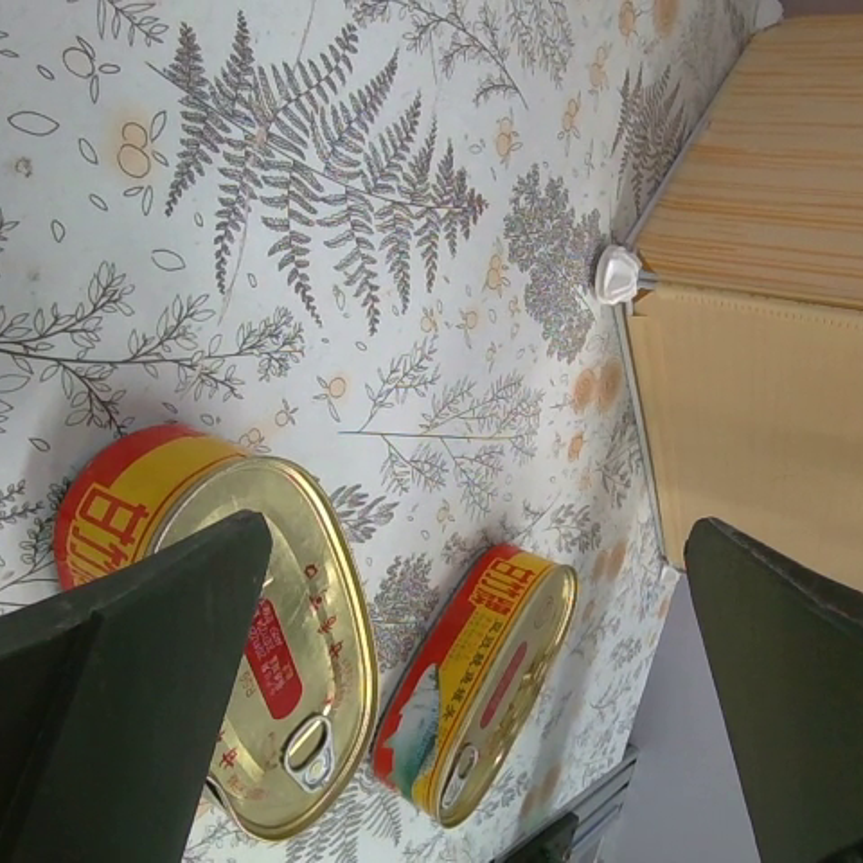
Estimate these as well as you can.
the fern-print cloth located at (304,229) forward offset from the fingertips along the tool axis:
4.8 in
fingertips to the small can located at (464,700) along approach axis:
1.5 in
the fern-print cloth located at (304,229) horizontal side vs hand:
left
